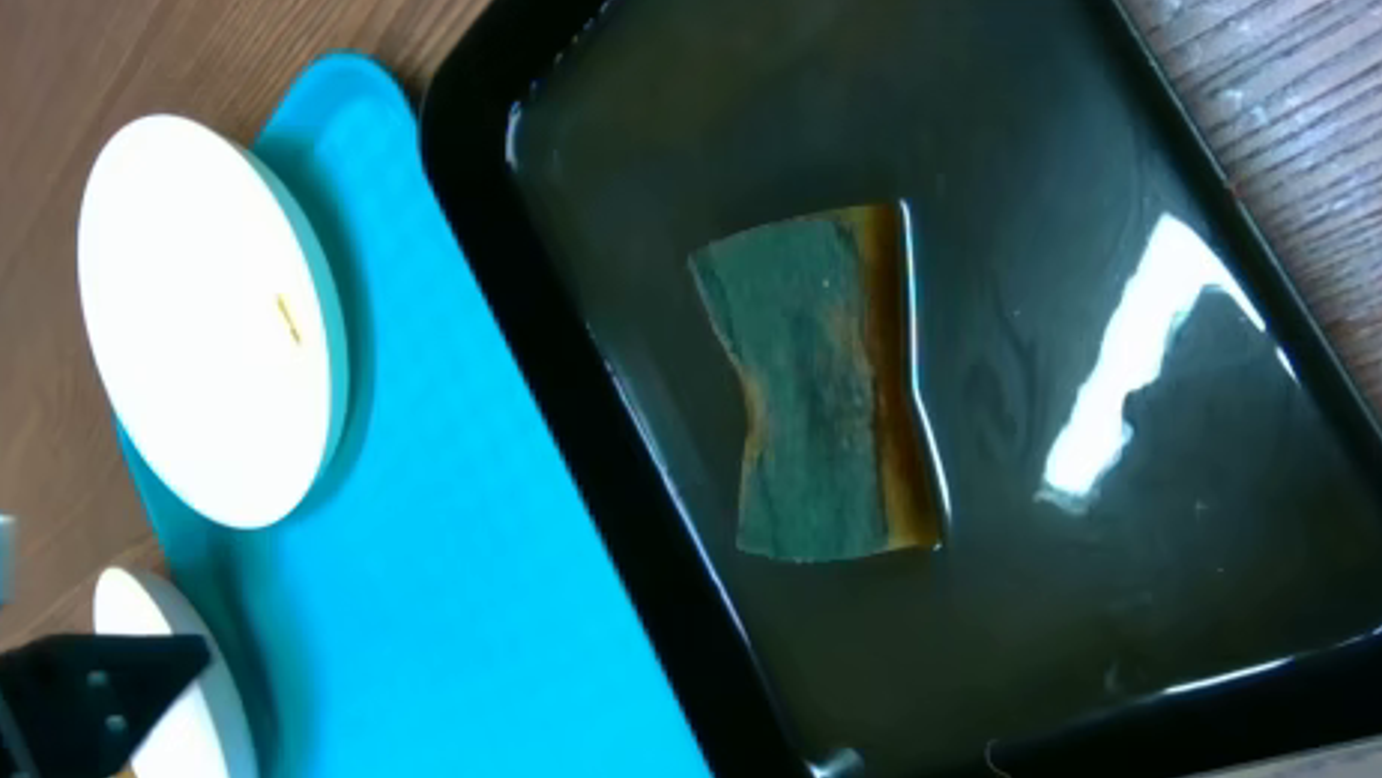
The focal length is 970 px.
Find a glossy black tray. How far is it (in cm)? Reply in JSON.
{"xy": [1186, 608], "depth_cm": 23.6}
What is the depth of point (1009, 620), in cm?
26.4
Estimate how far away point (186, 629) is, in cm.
51.0
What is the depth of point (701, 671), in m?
0.312
